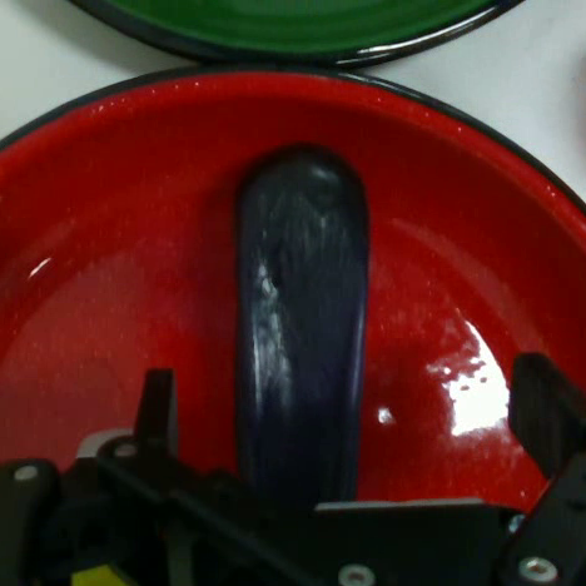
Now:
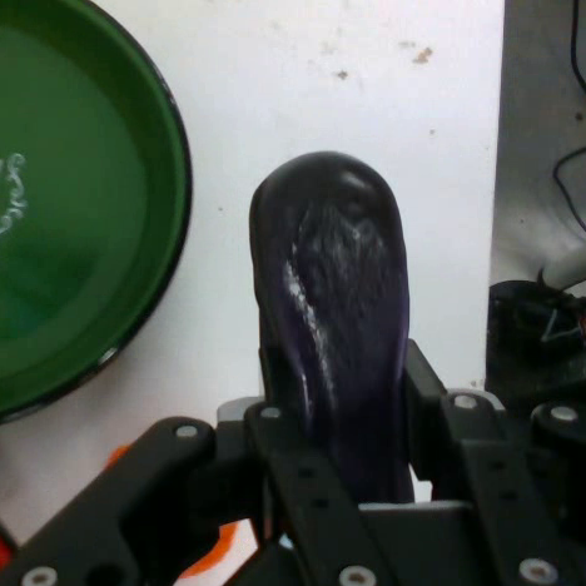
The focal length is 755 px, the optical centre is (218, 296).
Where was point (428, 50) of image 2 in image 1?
out of view
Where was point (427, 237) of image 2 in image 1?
out of view
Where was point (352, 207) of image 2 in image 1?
moved
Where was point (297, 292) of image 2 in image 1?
moved
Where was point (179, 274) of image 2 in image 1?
out of view
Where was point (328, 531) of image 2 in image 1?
on the gripper
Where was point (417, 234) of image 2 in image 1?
out of view
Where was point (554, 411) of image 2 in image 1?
on the gripper
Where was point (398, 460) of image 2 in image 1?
moved
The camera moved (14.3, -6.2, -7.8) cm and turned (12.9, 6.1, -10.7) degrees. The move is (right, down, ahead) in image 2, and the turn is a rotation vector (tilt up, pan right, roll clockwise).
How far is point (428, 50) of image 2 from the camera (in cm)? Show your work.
Same point in image 1: out of view, so can't triangulate
Depth ≈ 40.6 cm
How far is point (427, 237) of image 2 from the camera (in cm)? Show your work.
Same point in image 1: out of view, so can't triangulate
Depth ≈ 38.0 cm
